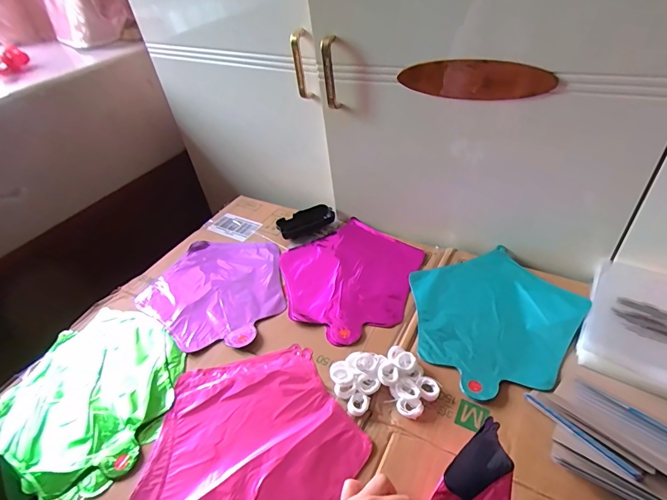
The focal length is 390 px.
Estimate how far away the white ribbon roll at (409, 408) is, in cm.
45.2
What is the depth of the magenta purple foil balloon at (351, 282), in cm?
64.0
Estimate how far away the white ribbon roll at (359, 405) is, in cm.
46.1
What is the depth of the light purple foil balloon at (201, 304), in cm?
63.5
